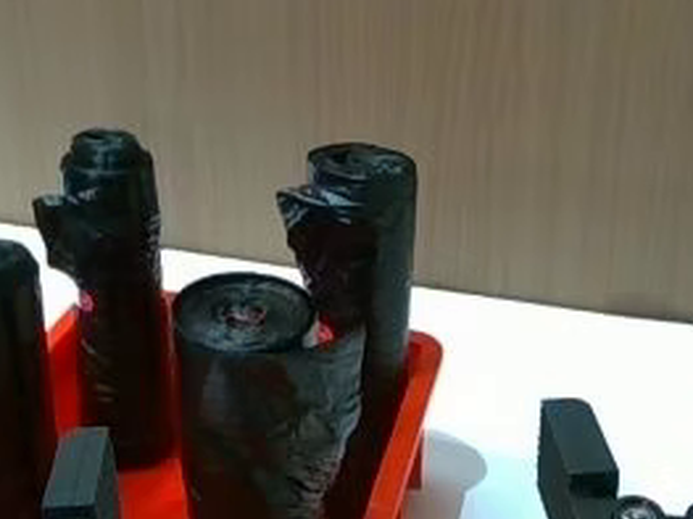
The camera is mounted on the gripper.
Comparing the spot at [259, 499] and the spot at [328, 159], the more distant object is the spot at [328, 159].
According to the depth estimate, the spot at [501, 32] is 22.5 inches from the camera.
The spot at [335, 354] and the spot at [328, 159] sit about 5.3 inches from each other.
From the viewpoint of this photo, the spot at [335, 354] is 12.1 inches away.
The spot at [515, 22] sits 22.3 inches from the camera.
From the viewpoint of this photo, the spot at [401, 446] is 16.3 inches away.
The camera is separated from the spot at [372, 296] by 16.7 inches.
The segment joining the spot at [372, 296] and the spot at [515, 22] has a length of 8.6 inches.
